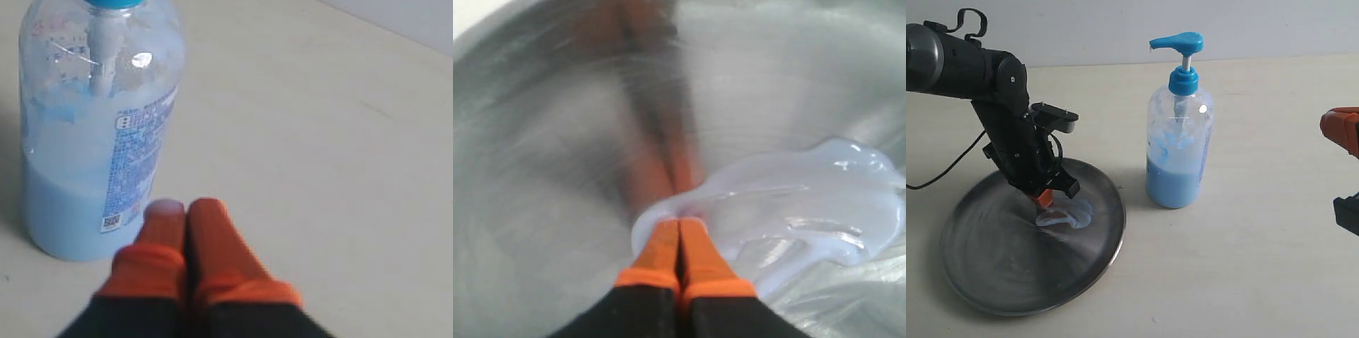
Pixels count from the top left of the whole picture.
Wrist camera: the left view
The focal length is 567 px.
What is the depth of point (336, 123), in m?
0.511
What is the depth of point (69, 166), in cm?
30.1
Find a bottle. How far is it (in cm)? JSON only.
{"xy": [101, 96], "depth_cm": 26.8}
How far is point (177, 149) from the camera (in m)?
0.458
